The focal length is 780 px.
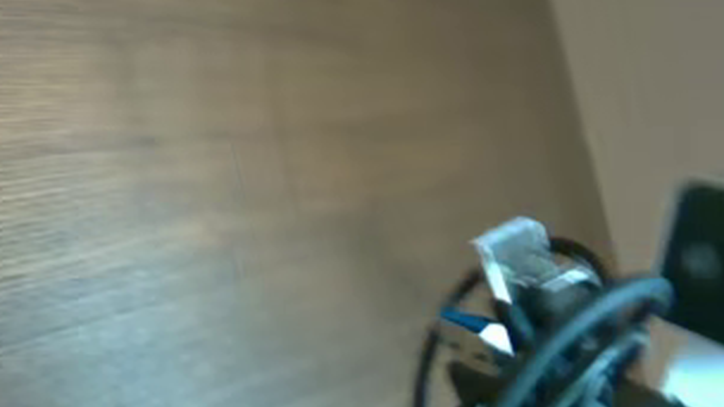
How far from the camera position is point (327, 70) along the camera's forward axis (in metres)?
0.476

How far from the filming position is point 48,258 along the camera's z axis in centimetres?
29.2

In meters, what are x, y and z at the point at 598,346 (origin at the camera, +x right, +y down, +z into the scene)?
(0.035, 0.022, 0.122)

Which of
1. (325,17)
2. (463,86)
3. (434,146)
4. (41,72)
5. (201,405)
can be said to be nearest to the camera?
(41,72)

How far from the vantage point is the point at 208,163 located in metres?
0.377

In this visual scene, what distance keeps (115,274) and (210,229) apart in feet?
0.209

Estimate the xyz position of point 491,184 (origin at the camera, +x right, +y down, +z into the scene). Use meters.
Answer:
(0.097, -0.014, 0.624)

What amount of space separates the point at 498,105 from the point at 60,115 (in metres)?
0.426

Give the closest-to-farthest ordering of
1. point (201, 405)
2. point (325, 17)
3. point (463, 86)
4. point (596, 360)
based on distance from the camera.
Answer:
point (596, 360), point (201, 405), point (325, 17), point (463, 86)

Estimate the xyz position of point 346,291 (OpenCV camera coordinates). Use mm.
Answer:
(-10, 51, 448)

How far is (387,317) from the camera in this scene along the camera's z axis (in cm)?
47.4

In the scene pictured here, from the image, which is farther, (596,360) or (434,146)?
(434,146)

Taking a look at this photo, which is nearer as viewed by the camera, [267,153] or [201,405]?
[201,405]

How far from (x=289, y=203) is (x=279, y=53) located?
0.088 meters

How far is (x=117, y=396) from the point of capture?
305 millimetres

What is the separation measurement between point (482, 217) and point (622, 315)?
0.475 metres

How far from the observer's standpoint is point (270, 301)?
0.393m

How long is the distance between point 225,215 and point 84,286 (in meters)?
0.093

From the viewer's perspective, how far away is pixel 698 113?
30.34 inches

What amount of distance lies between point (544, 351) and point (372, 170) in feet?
1.250

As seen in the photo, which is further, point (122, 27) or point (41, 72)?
point (122, 27)

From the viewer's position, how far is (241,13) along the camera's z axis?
0.422m

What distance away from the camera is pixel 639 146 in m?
0.800
